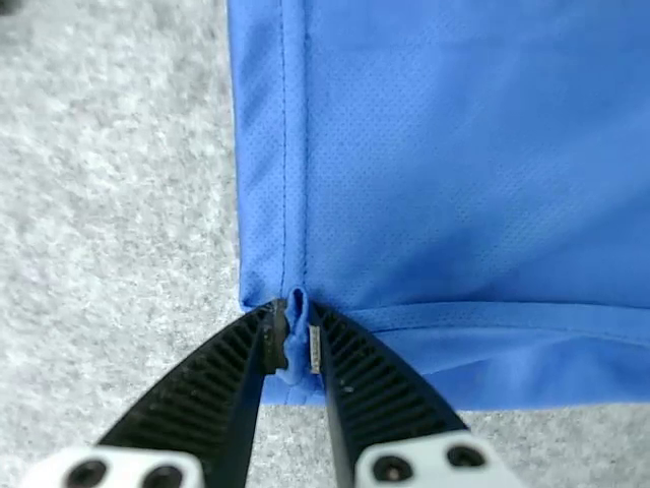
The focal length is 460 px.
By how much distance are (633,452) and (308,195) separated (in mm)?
176

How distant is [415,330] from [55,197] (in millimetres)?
118

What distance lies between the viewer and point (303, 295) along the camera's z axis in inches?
5.35

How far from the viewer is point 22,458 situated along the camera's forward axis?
0.188m

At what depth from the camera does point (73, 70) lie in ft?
0.413

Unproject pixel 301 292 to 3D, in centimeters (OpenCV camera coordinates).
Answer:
(-0.4, 1.6, 13.7)

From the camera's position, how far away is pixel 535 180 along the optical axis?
0.132 metres

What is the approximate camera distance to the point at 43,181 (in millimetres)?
139

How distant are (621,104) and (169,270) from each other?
14.1 centimetres

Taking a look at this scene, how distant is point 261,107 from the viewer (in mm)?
122

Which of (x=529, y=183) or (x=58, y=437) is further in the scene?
(x=58, y=437)

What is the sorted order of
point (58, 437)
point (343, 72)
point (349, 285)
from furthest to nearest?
point (58, 437) → point (349, 285) → point (343, 72)

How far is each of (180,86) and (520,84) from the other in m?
0.092

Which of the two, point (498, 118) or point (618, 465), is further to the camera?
point (618, 465)

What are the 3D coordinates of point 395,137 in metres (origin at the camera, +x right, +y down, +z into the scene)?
(0.023, -0.028, 0.127)

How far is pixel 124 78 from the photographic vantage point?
0.416ft

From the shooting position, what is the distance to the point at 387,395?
0.090 metres

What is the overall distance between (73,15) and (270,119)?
2.26 inches

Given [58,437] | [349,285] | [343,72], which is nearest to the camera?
[343,72]

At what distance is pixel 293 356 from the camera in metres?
0.126

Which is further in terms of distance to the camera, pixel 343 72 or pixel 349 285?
pixel 349 285

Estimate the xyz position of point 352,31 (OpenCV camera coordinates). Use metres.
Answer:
(0.010, -0.052, 0.117)
